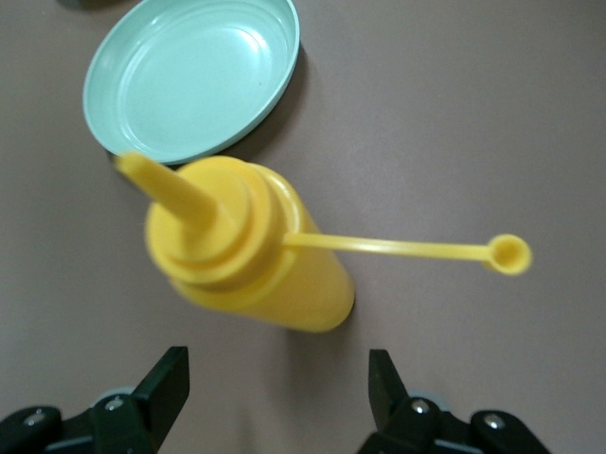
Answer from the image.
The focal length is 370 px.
Question: How far into the scene is point (518, 355), counting from the camera?
Answer: ~7.8 inches

Question: Quick check: how far is point (34, 353) from point (541, 20)?
Answer: ~17.8 inches

Question: Quick one: depth of point (233, 105)?
Answer: ~11.9 inches

Question: Tell me which of point (348, 219) and point (286, 307) sits nearer to the lens.
Answer: point (286, 307)

Question: distance from camera to point (541, 20)?
Answer: ~10.4 inches

Question: distance point (518, 355) and point (233, 105)
Answer: ~10.5 inches

